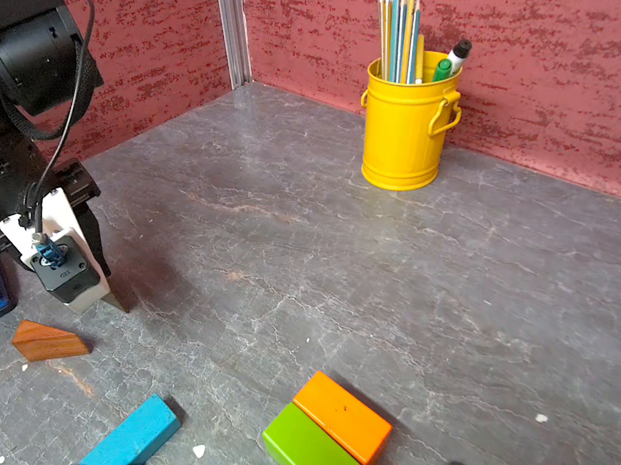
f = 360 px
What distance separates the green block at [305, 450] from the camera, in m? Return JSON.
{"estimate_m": 0.228}
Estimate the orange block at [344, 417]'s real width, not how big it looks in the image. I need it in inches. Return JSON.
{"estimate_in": 1.2}
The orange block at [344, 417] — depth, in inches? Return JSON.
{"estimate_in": 9.4}
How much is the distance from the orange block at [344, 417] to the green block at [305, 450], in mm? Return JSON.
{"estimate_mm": 33}
